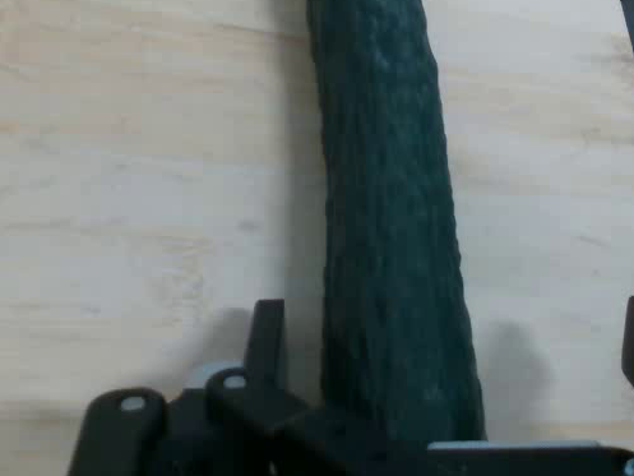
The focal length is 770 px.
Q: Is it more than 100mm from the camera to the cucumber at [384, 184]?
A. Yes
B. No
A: A. Yes
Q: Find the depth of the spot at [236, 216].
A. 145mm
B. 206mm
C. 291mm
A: B. 206mm
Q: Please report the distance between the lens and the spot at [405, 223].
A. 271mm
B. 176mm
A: B. 176mm
